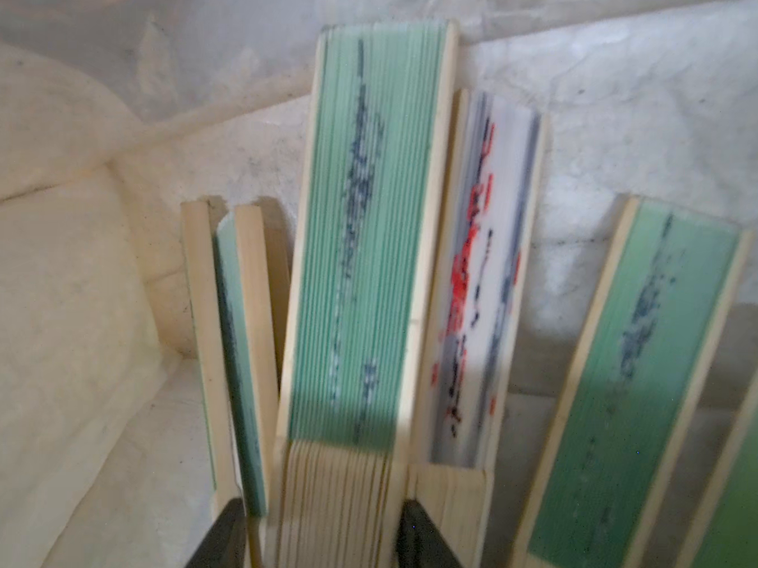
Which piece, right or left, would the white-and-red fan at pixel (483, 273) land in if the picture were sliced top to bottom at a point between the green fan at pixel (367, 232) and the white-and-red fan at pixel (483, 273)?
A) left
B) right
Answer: B) right
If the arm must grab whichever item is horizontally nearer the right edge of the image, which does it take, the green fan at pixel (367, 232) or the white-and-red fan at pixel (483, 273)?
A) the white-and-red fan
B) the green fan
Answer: A) the white-and-red fan
